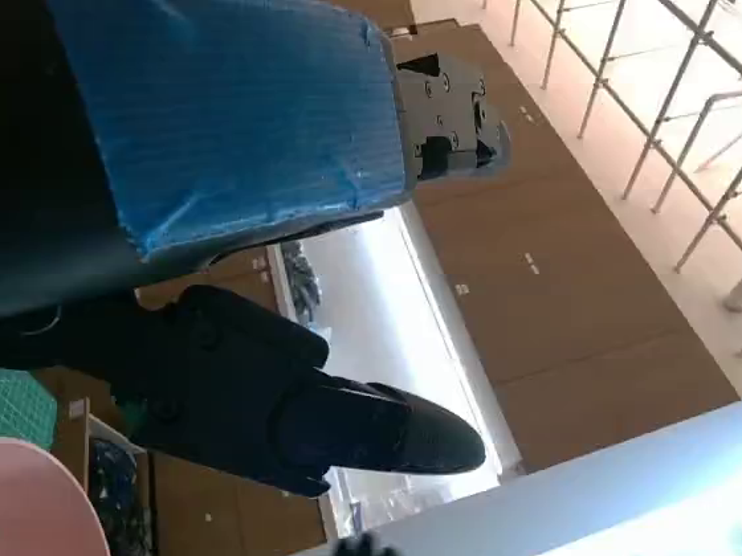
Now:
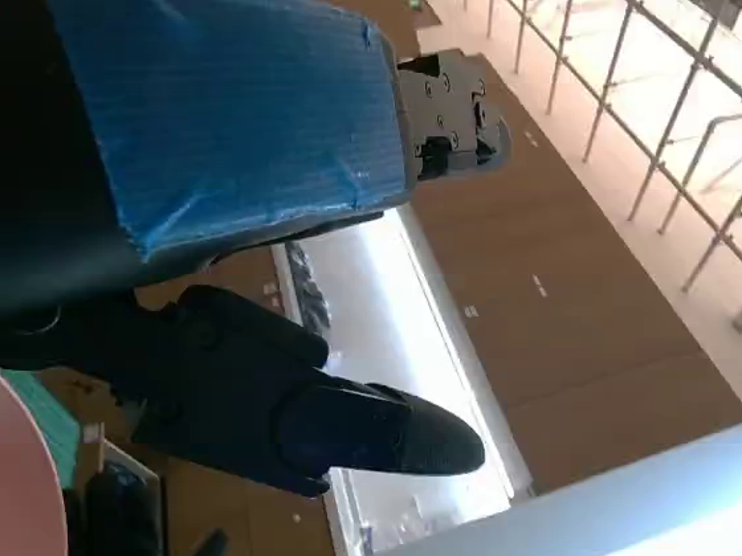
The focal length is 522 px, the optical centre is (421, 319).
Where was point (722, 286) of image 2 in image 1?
[714, 266]
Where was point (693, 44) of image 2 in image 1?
[694, 18]
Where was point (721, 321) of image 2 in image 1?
[712, 301]
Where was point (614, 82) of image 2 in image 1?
[611, 57]
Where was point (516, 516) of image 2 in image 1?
[507, 494]
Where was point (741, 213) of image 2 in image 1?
[735, 193]
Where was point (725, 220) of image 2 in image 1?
[719, 200]
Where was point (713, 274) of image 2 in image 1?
[706, 254]
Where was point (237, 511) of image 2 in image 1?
[226, 486]
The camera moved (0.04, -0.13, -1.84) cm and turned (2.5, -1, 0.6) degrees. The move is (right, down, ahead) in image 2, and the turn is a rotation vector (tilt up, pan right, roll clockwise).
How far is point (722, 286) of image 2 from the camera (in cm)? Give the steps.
Same point in image 1: (714, 266)
Lens distortion: small
With the camera's turn undone = (714, 266) rotated by (-2.5, 1, -0.6) degrees = (725, 285)
Shift in x = 725 − 722 = 3 px, too small to triangulate
Depth ≈ 260.1 cm
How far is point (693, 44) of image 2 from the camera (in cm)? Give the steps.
Same point in image 1: (694, 18)
Lens distortion: small
With the camera's turn undone = (694, 18) rotated by (-2.5, 1, -0.6) degrees = (696, 42)
Shift in x = 696 − 693 = 3 px, too small to triangulate
Depth ≈ 304.7 cm
